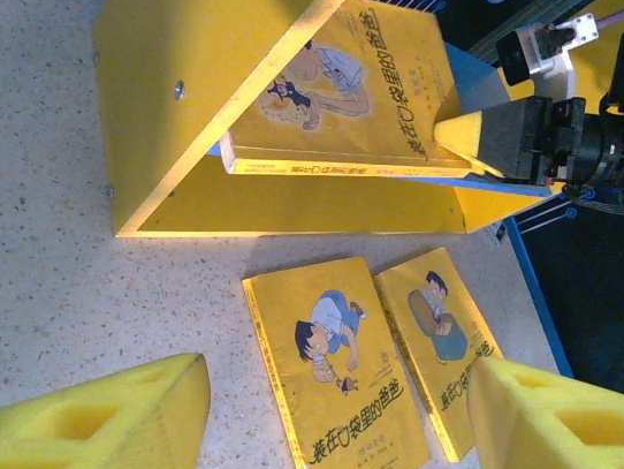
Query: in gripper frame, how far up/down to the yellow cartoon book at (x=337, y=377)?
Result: 24.0 cm down.
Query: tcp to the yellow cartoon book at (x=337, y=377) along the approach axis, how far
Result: 22.5 cm.
